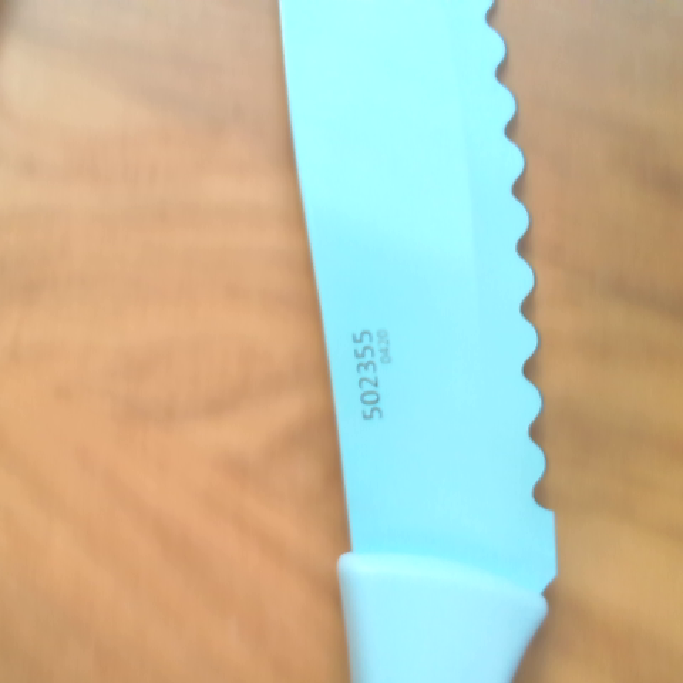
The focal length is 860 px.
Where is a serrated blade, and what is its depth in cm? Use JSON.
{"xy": [413, 256], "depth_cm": 14.4}
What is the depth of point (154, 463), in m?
0.146
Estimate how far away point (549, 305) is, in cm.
14.6
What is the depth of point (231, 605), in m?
0.145
